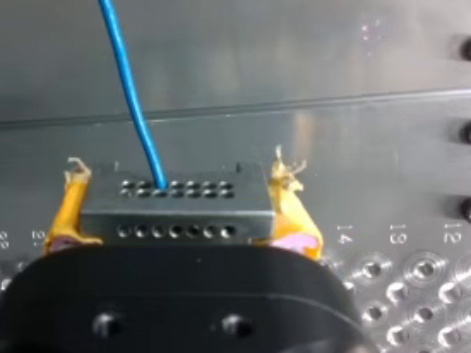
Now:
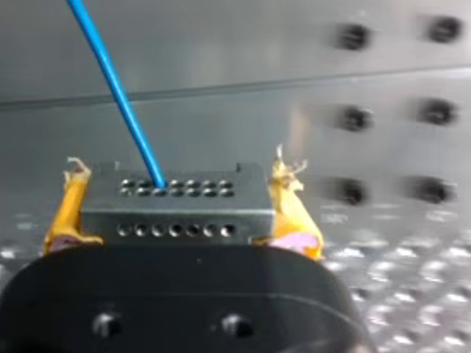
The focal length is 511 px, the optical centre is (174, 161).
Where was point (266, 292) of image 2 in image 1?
on the gripper
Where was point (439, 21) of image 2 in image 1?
out of view
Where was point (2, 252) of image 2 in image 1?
hidden
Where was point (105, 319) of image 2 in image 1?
on the gripper
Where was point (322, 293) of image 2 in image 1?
on the gripper
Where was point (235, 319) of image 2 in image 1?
on the gripper
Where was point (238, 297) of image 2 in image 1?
on the gripper
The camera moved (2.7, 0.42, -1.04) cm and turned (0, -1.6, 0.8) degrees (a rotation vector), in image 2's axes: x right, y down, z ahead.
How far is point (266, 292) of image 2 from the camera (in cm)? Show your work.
In image 1: it moves with the camera, so can't triangulate
Depth ~ 7.5 cm
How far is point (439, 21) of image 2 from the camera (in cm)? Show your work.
In image 1: out of view, so can't triangulate
Depth ~ 18.7 cm
